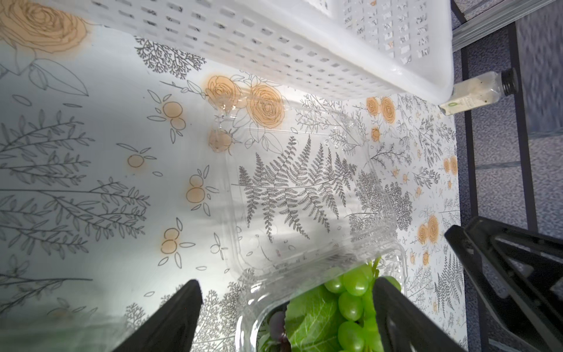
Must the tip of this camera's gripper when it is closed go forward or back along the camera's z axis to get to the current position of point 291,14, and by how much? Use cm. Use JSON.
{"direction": "back", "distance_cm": 1.7}

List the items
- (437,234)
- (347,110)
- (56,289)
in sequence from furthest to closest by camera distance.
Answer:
(437,234)
(347,110)
(56,289)

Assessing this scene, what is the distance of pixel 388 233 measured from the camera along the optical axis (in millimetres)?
282

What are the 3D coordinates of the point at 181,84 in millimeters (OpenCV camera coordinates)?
(-78, -64, 150)

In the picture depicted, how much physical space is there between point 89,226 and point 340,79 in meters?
0.199

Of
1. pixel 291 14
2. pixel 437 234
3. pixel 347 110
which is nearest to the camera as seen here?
pixel 291 14

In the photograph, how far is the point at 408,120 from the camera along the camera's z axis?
0.340 metres

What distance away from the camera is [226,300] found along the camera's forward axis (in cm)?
15.5

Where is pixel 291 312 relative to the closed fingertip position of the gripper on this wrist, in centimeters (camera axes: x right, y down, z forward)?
(0.5, 3.6, 3.8)

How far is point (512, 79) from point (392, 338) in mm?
485

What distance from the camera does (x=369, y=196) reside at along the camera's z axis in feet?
0.868

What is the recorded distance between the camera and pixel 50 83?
0.369ft

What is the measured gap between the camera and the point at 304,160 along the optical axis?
0.684 feet

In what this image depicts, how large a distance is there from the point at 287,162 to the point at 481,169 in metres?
0.535

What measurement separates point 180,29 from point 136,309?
0.166 m

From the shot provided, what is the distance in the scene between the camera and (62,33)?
11.7 cm

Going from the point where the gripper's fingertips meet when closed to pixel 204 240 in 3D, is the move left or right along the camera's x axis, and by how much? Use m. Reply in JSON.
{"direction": "left", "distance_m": 0.060}

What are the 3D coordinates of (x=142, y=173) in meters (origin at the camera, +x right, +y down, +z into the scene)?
(-0.095, -0.001, 0.132)

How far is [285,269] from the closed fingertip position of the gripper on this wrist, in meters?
0.096

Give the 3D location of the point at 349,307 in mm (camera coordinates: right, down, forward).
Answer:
(47, 89, 142)

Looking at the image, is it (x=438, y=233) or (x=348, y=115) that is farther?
(x=438, y=233)

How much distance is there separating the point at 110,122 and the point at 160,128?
0.090ft

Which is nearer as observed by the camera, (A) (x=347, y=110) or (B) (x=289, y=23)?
(B) (x=289, y=23)

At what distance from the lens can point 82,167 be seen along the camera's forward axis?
0.117 meters

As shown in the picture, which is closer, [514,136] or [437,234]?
[437,234]

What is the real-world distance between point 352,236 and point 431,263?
21.7 cm

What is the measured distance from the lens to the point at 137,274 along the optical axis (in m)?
0.127
